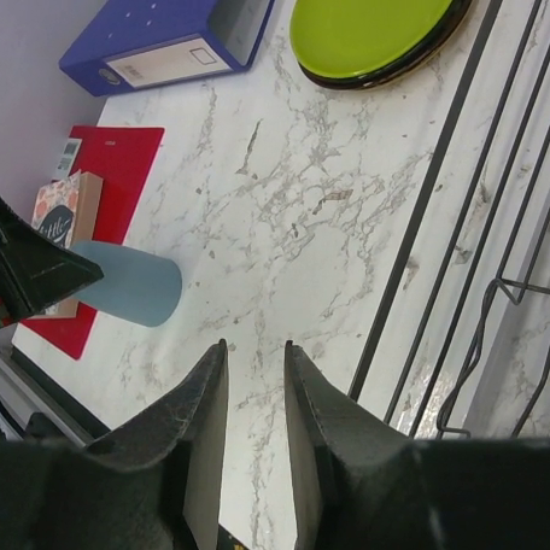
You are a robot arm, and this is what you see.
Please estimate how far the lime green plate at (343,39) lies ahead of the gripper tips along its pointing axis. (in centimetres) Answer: To be level with the lime green plate at (343,39), the gripper must still advance 35.6 centimetres.
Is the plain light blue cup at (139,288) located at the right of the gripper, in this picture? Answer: Nope.
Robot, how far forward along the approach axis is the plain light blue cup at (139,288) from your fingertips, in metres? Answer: Ignoring sideways offset, the plain light blue cup at (139,288) is ahead of the fingertips along the approach axis by 0.224 metres.
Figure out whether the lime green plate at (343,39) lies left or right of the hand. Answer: The lime green plate at (343,39) lies to the gripper's right.
